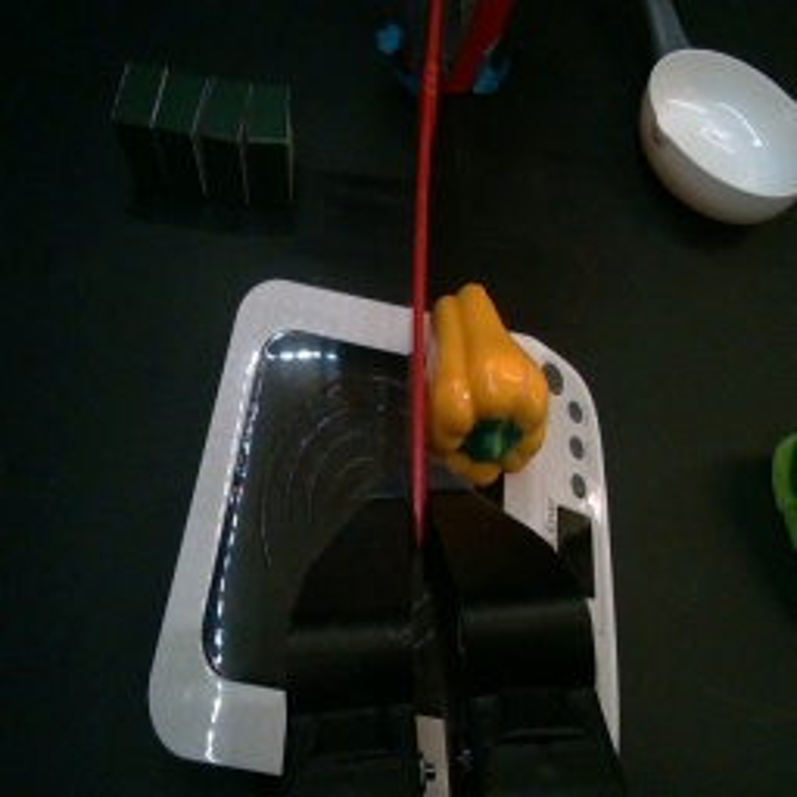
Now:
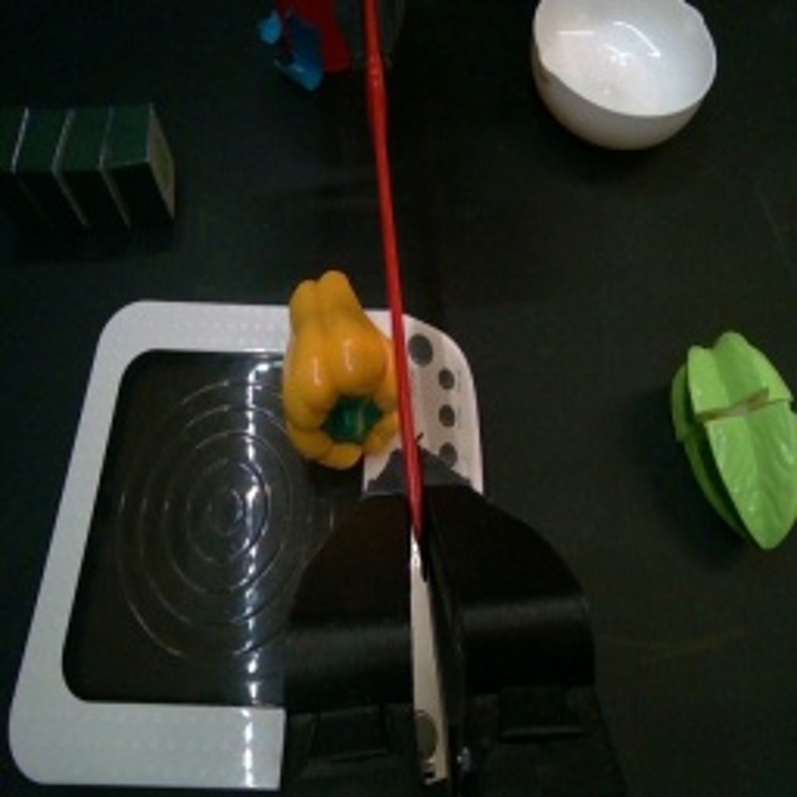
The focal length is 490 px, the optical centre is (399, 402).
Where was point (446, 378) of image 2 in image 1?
[575, 411]
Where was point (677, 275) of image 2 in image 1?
[771, 350]
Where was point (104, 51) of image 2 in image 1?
[225, 28]
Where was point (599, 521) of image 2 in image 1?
[705, 575]
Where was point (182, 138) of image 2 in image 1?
[301, 127]
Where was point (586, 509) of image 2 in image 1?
[693, 561]
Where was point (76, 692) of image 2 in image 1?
[213, 667]
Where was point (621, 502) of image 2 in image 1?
[724, 560]
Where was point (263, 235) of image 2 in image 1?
[381, 237]
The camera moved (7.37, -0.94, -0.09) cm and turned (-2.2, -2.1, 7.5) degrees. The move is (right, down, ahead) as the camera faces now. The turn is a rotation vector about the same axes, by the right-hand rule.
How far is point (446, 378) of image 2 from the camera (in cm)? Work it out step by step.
In image 1: (575, 411)
Lens distortion: small
Corrected for the turn = (575, 411) rotated by (2.2, 2.1, -7.5) degrees = (594, 368)
Disparity in x = 594 - 446 = 148 px
Pixels from centre = 594 - 399 = 195 px
Depth = (focal length * move right - pixels from centre * move ahead) / disparity = (490 * 7.37 - 195 * (-0.09)) / 148 = (3611.3 - (-17.55)) / 148 = 3628.85 / 148 = 24.5 cm
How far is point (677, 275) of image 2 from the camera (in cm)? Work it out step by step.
In image 1: (771, 350)
Lens distortion: small, but non-square pixels can throw off triangulation
Depth by eye: about 30.7 cm
